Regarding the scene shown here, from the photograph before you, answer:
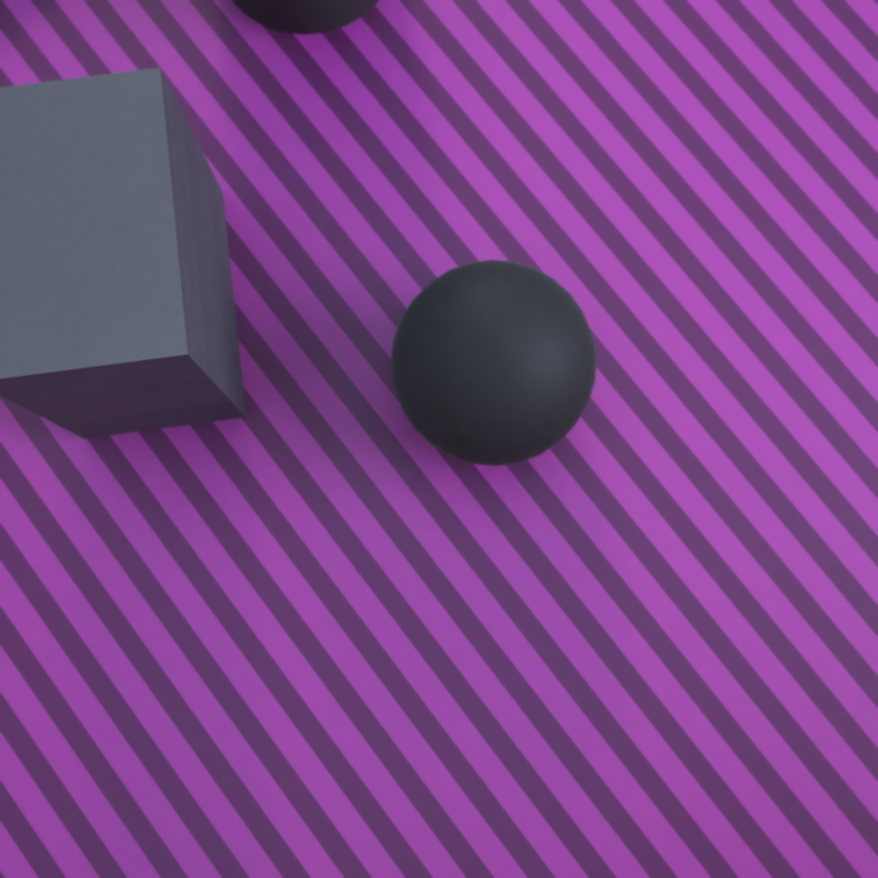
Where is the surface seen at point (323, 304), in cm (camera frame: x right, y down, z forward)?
(-2.7, -3.1, 24.3)

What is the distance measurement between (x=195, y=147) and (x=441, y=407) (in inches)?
3.03

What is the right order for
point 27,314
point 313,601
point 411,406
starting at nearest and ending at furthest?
point 27,314, point 411,406, point 313,601

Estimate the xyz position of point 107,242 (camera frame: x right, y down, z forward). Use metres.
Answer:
(-0.059, -0.035, 0.186)

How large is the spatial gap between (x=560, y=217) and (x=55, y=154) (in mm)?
114

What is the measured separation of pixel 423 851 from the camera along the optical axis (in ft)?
0.73

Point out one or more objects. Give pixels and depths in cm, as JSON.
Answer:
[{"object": "block", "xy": [112, 260], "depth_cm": 18.6}]

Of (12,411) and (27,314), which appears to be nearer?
(27,314)

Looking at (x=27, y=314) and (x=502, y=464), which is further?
(x=502, y=464)

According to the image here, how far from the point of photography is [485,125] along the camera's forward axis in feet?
0.82

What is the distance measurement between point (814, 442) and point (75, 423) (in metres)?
0.16

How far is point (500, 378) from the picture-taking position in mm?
198

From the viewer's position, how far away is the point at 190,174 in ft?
0.68

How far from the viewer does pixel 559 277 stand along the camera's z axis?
9.61 inches

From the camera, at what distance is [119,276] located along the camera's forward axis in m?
0.18

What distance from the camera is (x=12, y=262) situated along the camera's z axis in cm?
18.6

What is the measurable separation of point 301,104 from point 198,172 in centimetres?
4.5

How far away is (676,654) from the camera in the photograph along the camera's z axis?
0.751 ft
